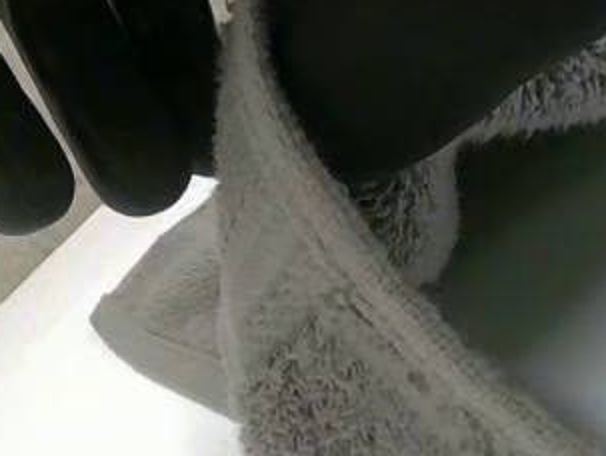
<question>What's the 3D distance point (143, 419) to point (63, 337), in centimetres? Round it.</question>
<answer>17 cm.</answer>
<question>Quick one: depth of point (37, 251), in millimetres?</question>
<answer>648 mm.</answer>
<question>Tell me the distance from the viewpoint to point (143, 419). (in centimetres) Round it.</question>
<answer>34 cm.</answer>
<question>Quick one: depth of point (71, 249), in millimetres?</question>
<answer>625 mm.</answer>
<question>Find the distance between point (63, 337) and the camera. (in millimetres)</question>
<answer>494 mm.</answer>
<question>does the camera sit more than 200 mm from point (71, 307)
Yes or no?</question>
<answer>Yes.</answer>
